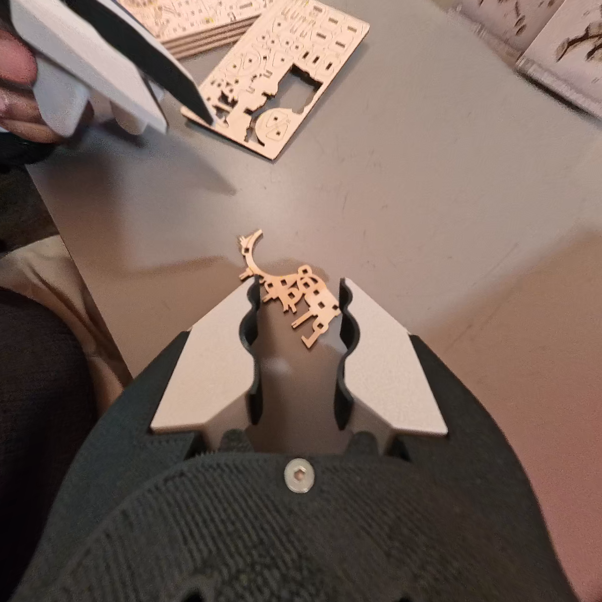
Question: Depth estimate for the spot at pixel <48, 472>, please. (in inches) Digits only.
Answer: 6.2

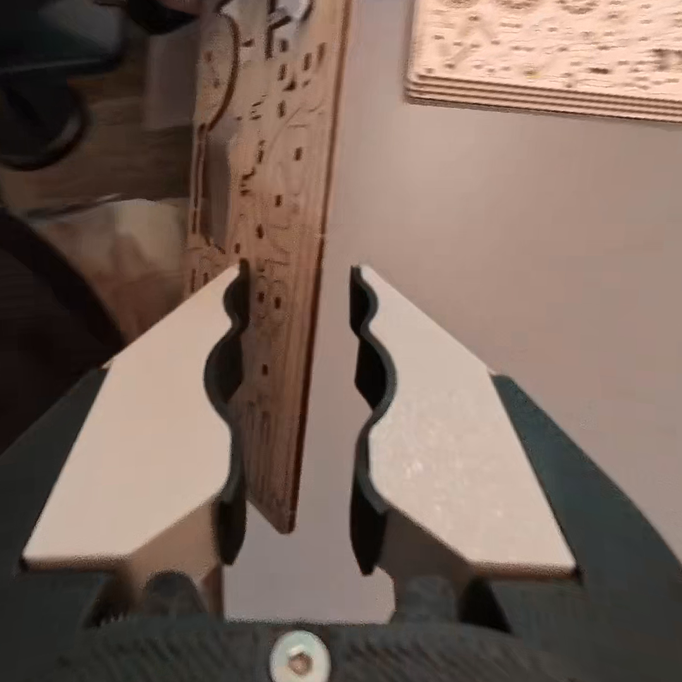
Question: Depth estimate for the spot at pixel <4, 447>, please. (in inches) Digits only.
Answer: 9.1

